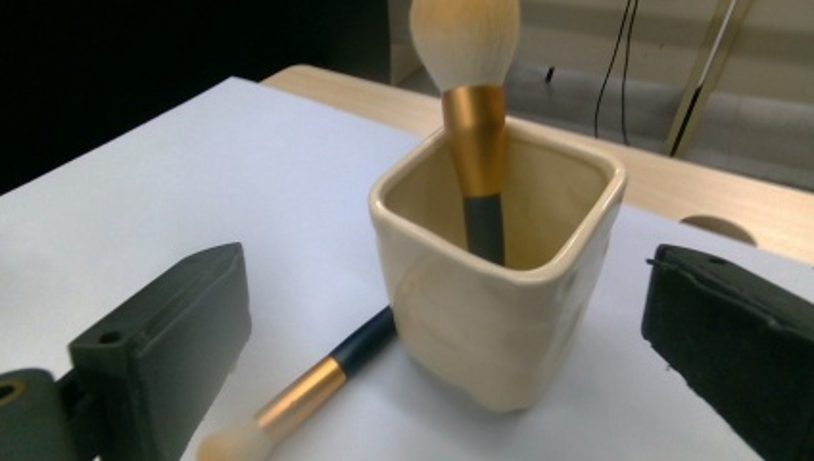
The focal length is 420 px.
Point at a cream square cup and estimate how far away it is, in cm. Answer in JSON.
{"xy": [486, 315], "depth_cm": 14.5}
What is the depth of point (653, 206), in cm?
32.0
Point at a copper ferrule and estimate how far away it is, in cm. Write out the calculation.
Location: (473, 102)
Edges: (472, 86), (482, 195)
Span in the image = √((482 − 472)² + (195 − 86)²) = 109 px
Actual span ≈ 4.4 cm
Distance = focal length × actual span / span in the image = 420 × 4.4 / 109 = 17.0 cm
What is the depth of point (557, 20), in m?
1.265
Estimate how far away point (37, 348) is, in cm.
26.2
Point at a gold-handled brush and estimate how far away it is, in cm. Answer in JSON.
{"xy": [465, 29], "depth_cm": 15.6}
